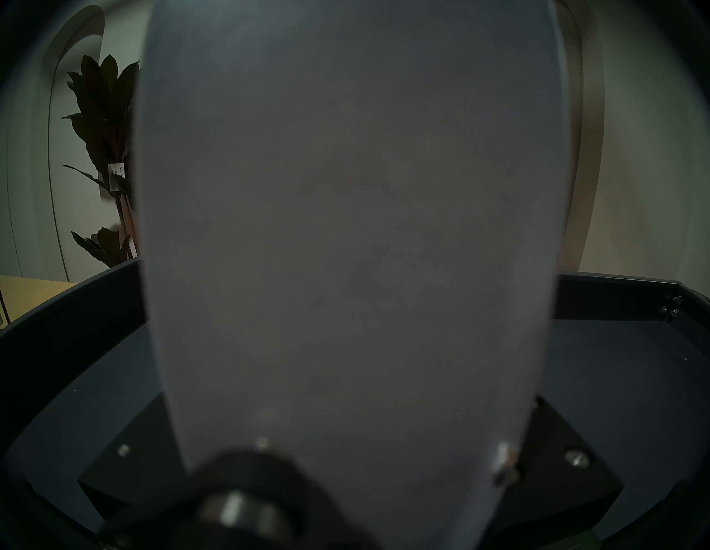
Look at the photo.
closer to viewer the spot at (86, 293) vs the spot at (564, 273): the spot at (86, 293)
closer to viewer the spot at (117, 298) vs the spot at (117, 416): the spot at (117, 416)
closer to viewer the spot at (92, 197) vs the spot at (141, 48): the spot at (141, 48)
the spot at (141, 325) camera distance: 251 millimetres
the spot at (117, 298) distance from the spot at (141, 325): 37 millimetres
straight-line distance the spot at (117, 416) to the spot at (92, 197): 2082 millimetres
